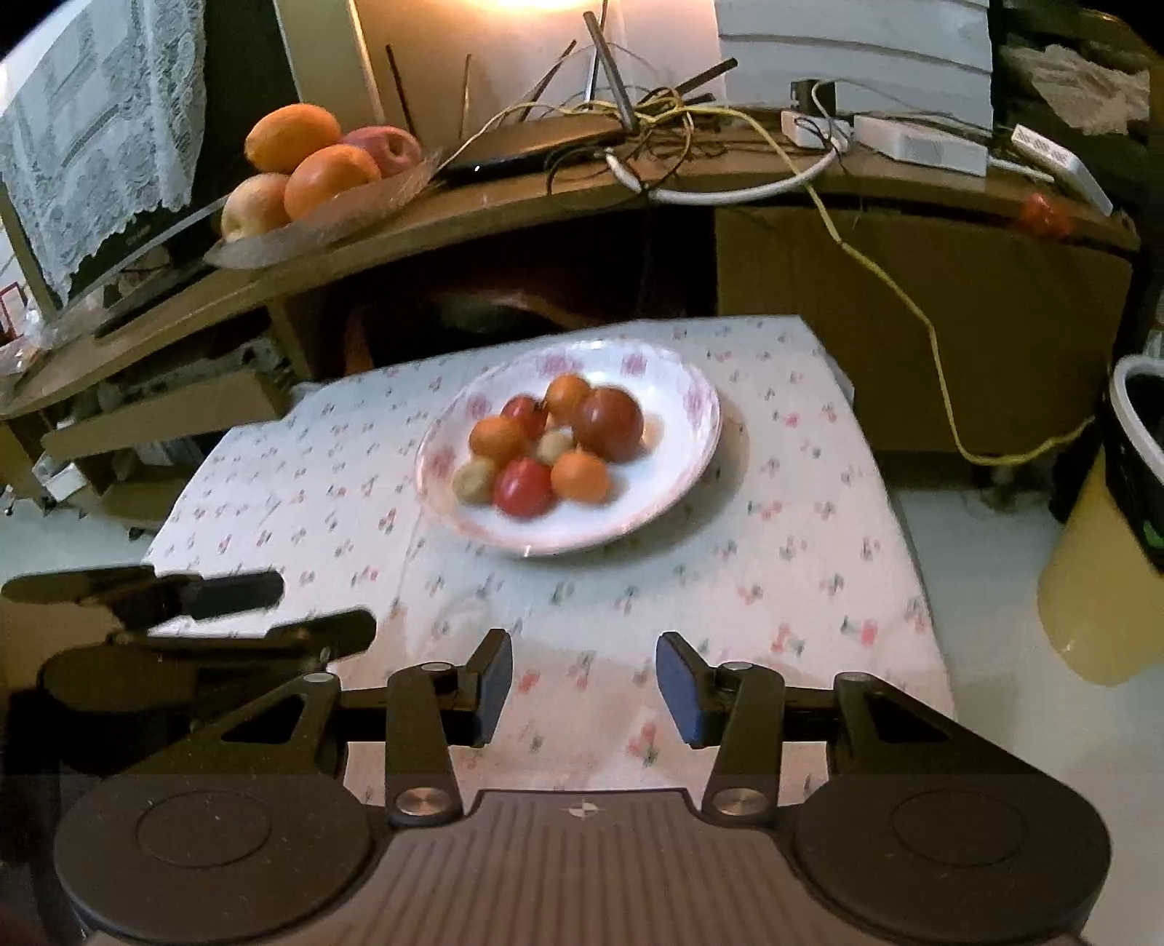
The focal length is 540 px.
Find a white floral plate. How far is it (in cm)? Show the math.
Position in the image: (677, 452)
Edge pixels: (443, 522), (698, 368)
Size in the image = sqrt((698 - 443)**2 + (522 - 368)**2) = 298 px
Actual size ~ 17.4 cm
Depth = focal length * actual size / size in the image = 540 * 17.4 / 298 = 31.5 cm
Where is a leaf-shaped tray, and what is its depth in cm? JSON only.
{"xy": [321, 219], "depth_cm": 33.6}
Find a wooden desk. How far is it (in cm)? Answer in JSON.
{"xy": [546, 197], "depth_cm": 34.5}
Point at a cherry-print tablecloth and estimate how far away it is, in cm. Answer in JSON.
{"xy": [801, 568], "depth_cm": 24.7}
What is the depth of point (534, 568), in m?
0.28
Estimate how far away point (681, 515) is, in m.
0.29
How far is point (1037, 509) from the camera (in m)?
0.54
